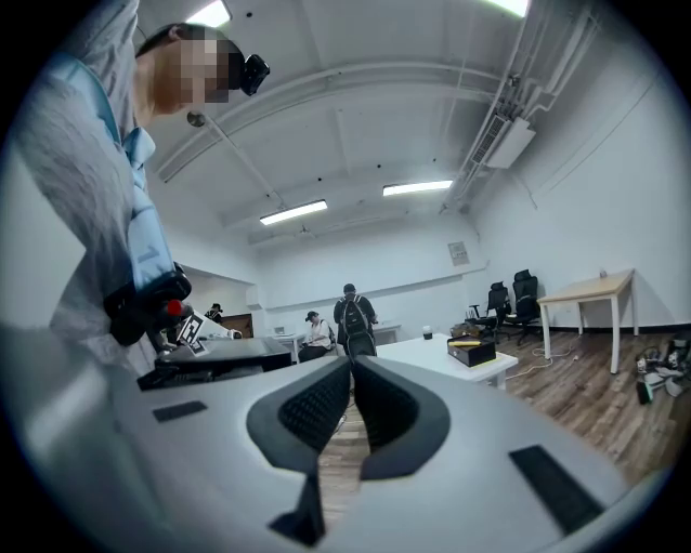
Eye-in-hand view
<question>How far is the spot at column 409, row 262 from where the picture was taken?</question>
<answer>Close to 363 cm.</answer>
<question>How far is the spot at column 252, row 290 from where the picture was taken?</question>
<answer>Close to 400 cm.</answer>
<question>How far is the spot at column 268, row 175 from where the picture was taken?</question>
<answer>Close to 242 cm.</answer>
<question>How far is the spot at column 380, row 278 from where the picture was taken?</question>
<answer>Close to 370 cm.</answer>
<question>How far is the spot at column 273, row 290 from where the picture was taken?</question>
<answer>Close to 408 cm.</answer>
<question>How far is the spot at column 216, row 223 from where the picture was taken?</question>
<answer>Close to 293 cm.</answer>
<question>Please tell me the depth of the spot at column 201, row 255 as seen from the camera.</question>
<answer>255 cm.</answer>
